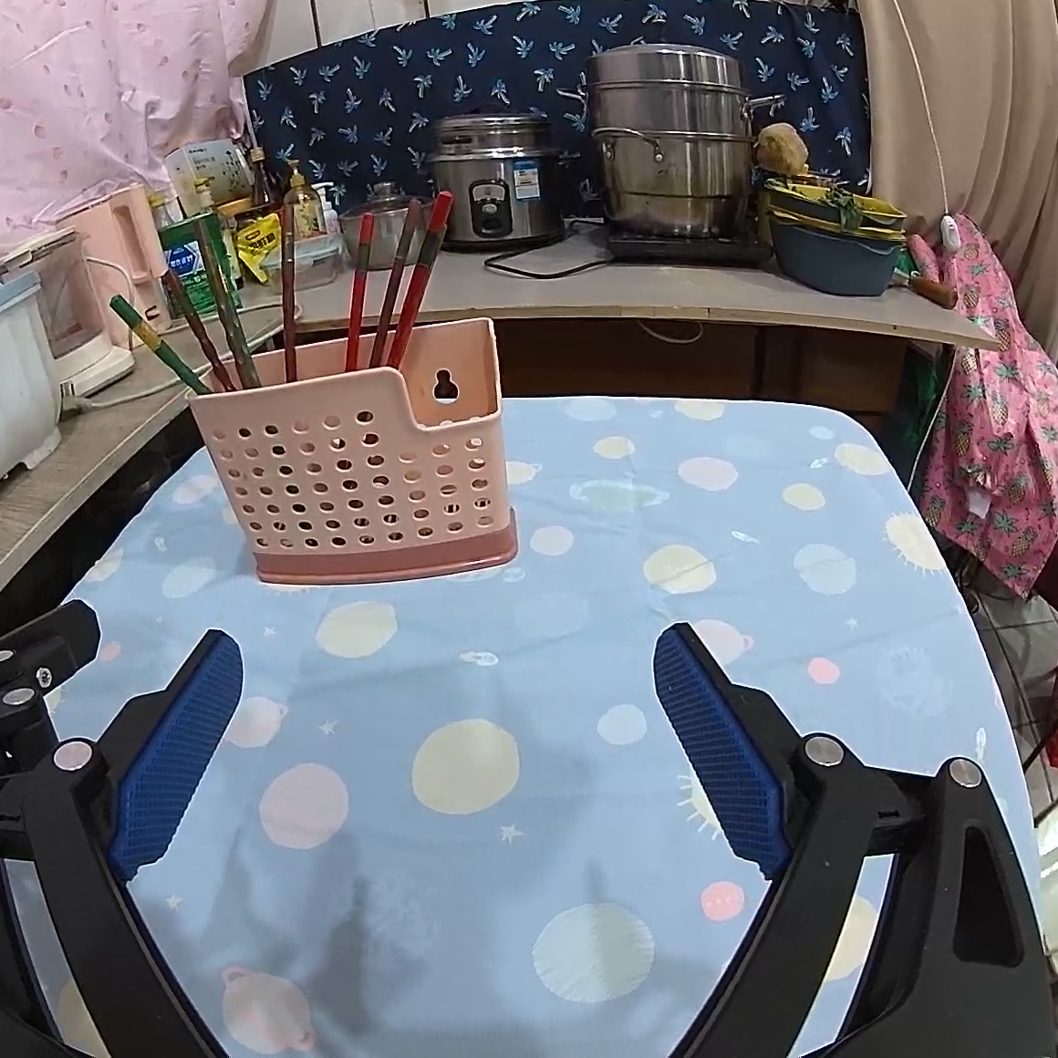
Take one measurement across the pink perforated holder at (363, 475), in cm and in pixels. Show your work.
Actual span: about 15.9 cm
Edge pixels: (338, 340), (370, 581)
Span in pixels = sqrt((370 - 338)^2 + (581 - 340)^2) = 243 px
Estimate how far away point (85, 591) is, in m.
0.396
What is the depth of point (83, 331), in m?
0.639
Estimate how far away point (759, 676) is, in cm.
25.7
